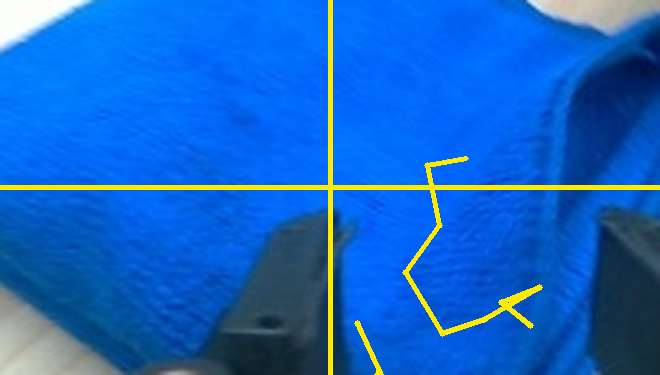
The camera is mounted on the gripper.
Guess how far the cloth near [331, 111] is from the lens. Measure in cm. Somewhere near 16.6 cm.
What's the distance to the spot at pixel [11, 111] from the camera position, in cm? About 14.6 cm.
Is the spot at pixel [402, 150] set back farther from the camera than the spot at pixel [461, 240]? Yes.
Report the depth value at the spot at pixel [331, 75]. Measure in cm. It's roughly 17.2 cm from the lens.
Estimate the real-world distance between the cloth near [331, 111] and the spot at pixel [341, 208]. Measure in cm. Roughly 3.1 cm in a straight line.
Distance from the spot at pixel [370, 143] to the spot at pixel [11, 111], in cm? About 7.4 cm, straight-line.
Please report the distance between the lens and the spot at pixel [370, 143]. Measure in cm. Close to 16.2 cm.
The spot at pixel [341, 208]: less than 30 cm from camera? Yes.
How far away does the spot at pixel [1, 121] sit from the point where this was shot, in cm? Estimated at 14.4 cm.
